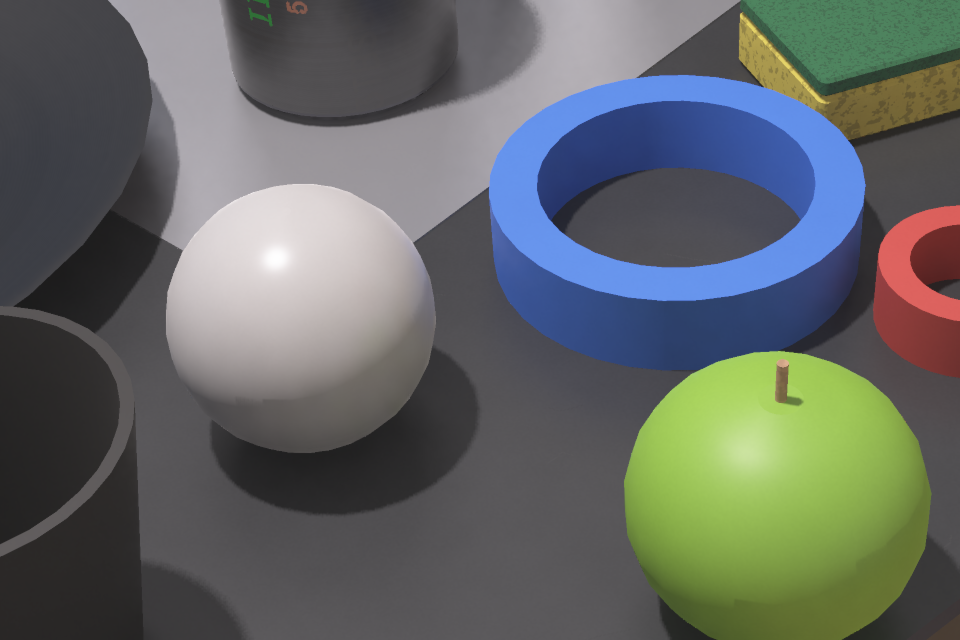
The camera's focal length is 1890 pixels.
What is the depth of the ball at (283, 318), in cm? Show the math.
Physical size ≈ 6.5 cm
Edge pixels: (166, 318), (435, 318)
Size in pixels = 435 − 166 = 269 px
Distance from the camera = focal length × physical size / size in pixels = 1890 × 6.5 / 269 = 45.7 cm
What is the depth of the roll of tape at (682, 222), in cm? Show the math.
Physical size ≈ 9.8 cm
Edge pixels: (491, 222), (861, 222)
Size in pixels = 861 − 491 = 370 px
Distance from the camera = focal length × physical size / size in pixels = 1890 × 9.8 / 370 = 50.1 cm
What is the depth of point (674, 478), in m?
0.396
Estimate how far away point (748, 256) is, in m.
0.491
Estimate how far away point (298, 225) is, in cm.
44.5
